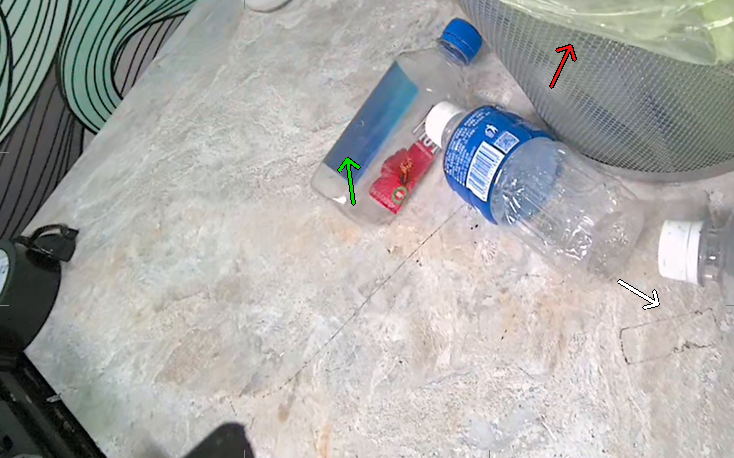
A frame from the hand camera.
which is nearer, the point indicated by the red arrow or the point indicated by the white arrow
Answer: The point indicated by the red arrow
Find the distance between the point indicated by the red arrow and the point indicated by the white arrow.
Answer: About 162 mm
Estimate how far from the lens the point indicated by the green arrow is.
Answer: About 409 mm
